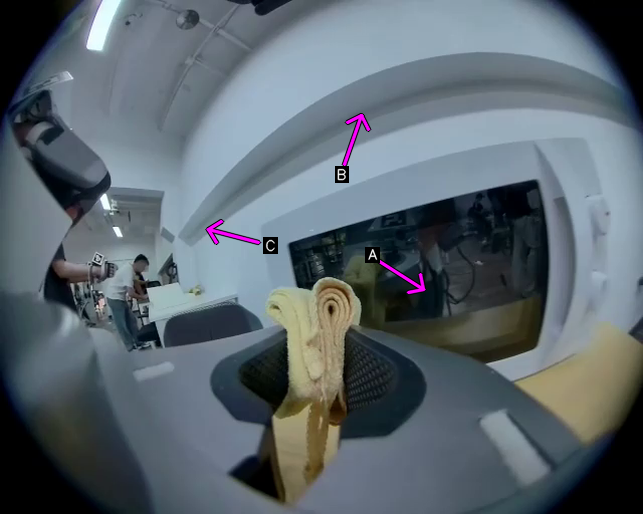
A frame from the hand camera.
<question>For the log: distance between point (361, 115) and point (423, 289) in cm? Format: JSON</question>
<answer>{"answer_cm": 73.9}</answer>
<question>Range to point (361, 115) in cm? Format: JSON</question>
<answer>{"answer_cm": 51.2}</answer>
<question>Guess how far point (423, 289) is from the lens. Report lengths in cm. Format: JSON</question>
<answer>{"answer_cm": 11.8}</answer>
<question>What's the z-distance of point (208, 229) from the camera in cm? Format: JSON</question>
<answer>{"answer_cm": 129.5}</answer>
